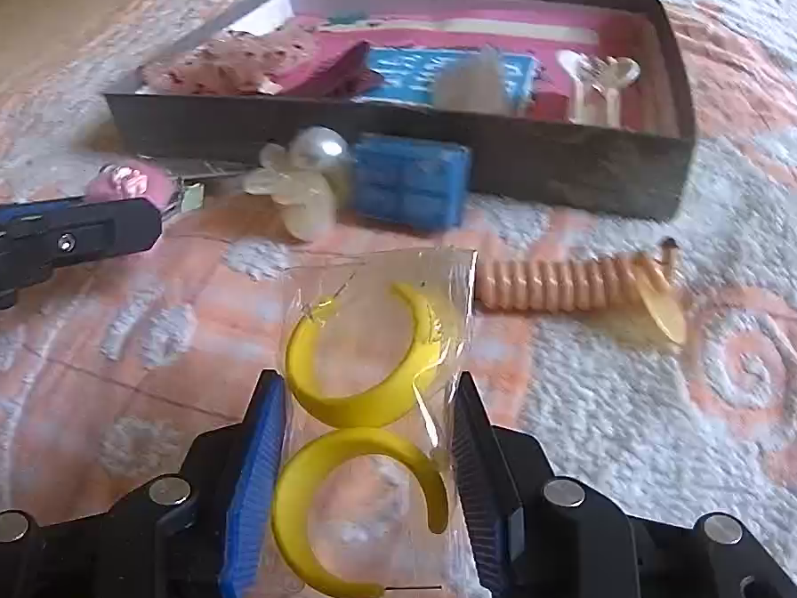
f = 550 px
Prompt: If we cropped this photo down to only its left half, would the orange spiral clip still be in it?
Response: no

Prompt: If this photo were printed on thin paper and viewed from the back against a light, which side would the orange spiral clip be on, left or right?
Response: left

